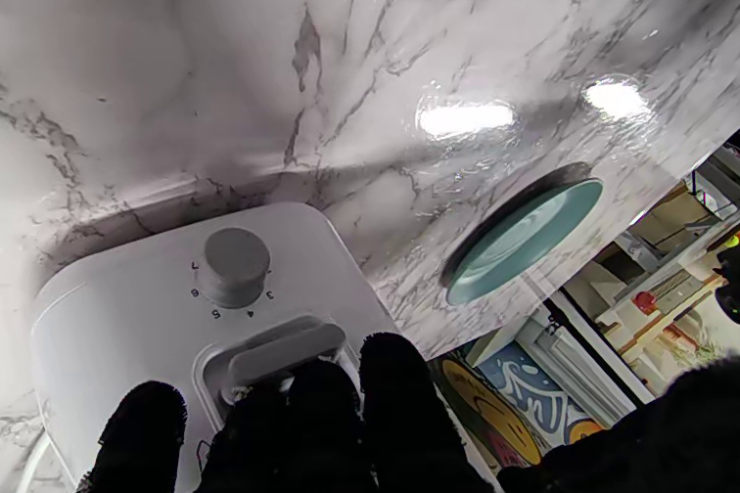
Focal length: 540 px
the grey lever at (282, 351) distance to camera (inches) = 7
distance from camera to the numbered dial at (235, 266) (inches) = 8
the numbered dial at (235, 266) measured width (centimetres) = 2
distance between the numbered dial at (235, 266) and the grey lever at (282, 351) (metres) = 0.03
